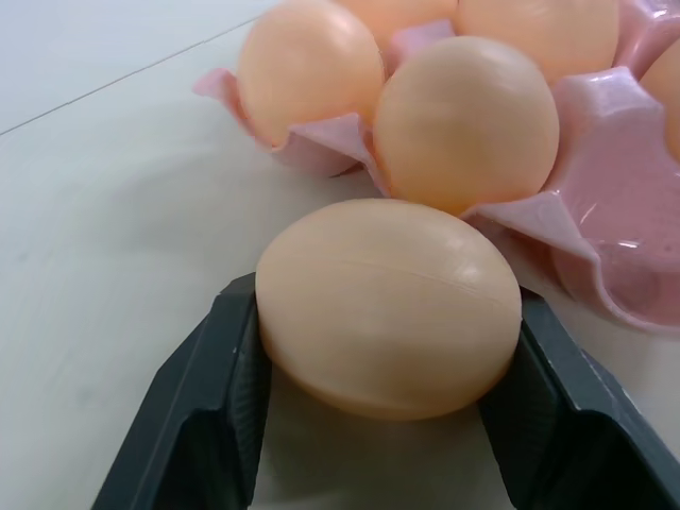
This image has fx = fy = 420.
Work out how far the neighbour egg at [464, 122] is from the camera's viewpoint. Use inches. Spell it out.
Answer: Three inches
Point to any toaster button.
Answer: Not in the image
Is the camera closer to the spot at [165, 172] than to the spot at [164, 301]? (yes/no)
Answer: No
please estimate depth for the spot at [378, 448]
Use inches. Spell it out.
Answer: Three inches
